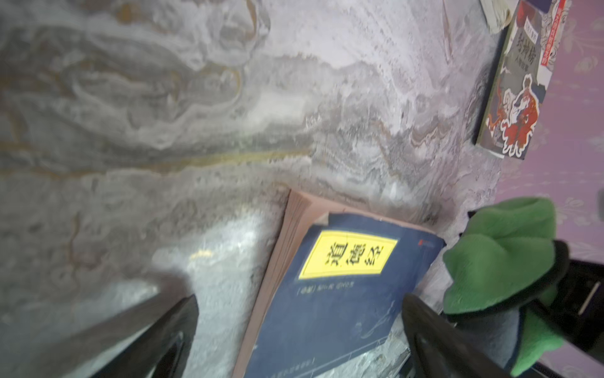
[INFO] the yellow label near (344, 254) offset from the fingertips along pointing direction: 5 centimetres
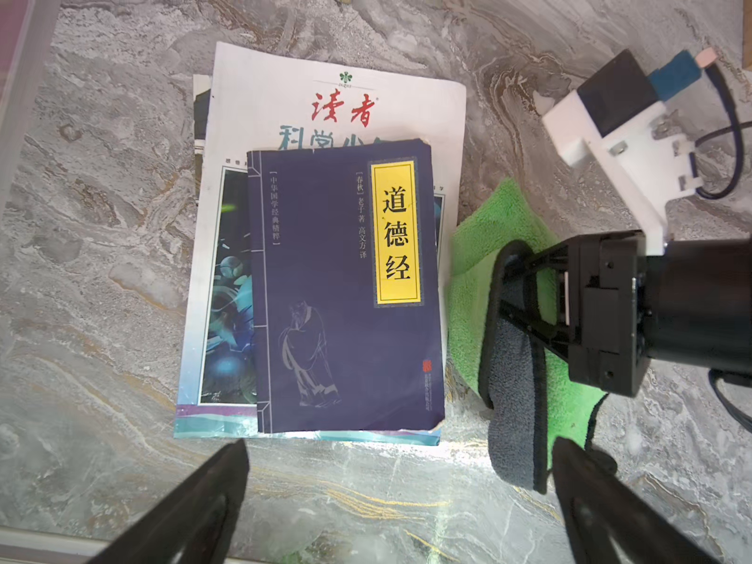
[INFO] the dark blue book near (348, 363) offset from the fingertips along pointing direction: 11 centimetres
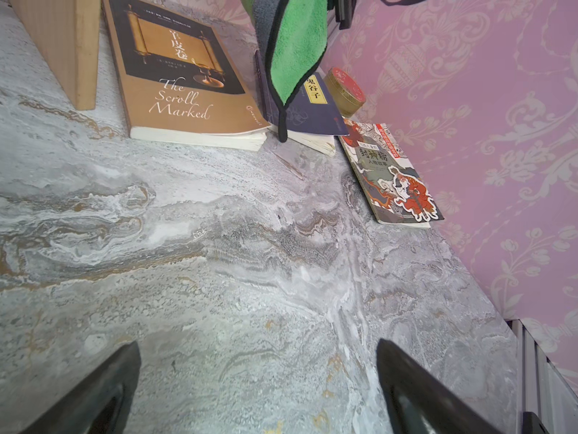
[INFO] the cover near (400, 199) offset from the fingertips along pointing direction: 33 centimetres
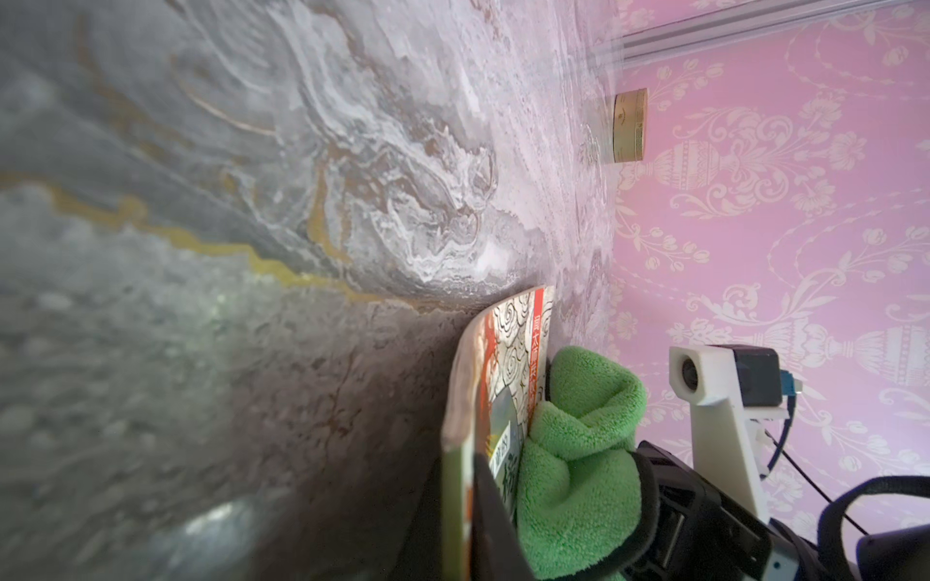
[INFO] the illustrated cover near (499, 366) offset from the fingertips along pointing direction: 5 centimetres
